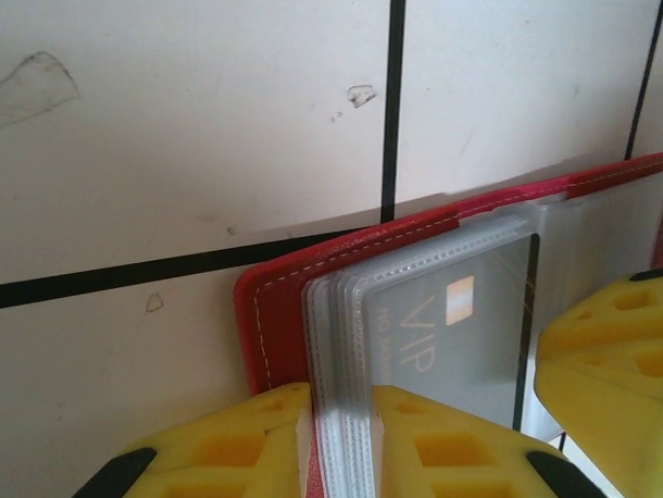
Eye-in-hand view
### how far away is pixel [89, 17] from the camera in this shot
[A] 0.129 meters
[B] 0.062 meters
B

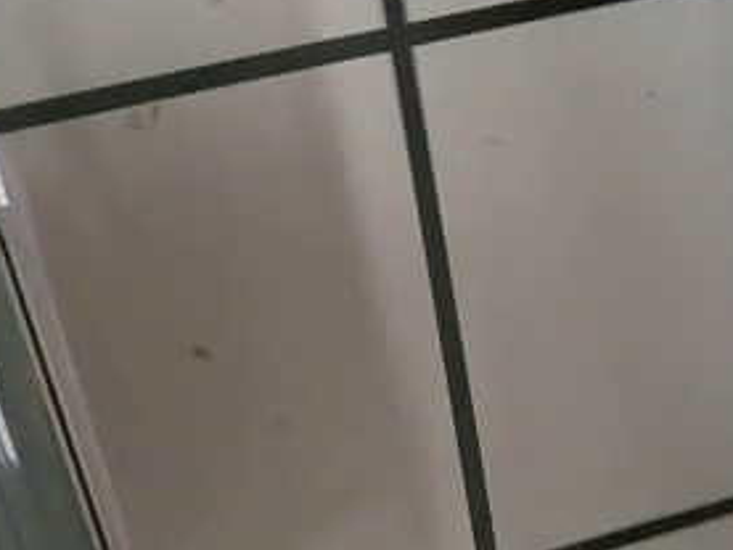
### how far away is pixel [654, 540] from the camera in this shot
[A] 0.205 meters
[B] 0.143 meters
A

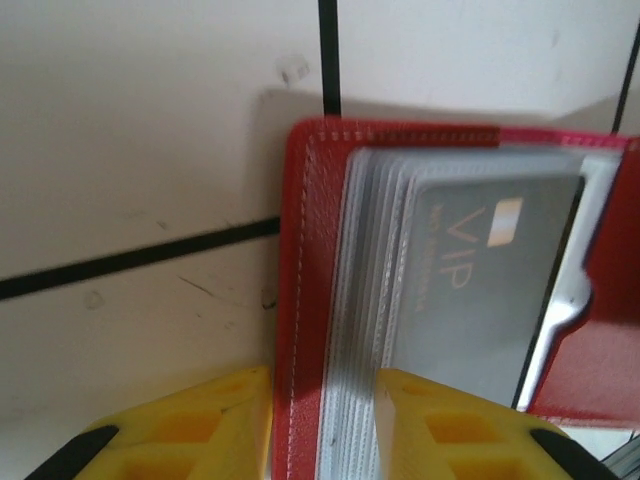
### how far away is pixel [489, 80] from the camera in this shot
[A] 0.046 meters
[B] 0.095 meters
B

